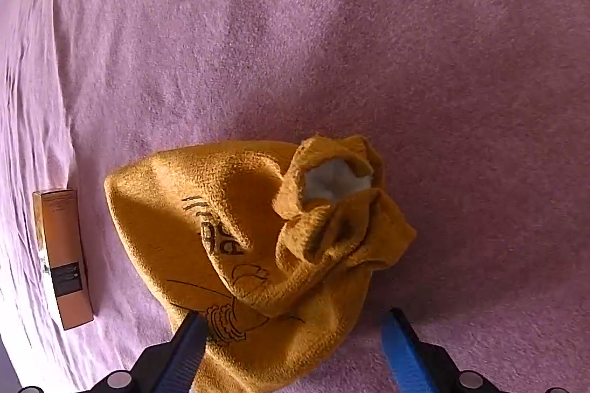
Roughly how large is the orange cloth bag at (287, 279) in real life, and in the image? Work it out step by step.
Actual size ≈ 7.5 cm
Edge pixels: (223, 141), (325, 359)
Apparent size = √((325 - 223)² + (359 - 141)²) = 241 px
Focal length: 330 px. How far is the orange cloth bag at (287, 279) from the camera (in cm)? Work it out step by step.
Distance = focal length × actual size / apparent size = 330 × 7.5 / 241 = 10.3 cm
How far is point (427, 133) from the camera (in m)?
0.10
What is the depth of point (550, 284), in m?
0.09
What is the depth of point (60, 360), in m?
0.39
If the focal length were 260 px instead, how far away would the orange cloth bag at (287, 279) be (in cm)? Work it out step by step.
Distance = focal length × actual size / apparent size = 260 × 7.5 / 241 = 8.1 cm
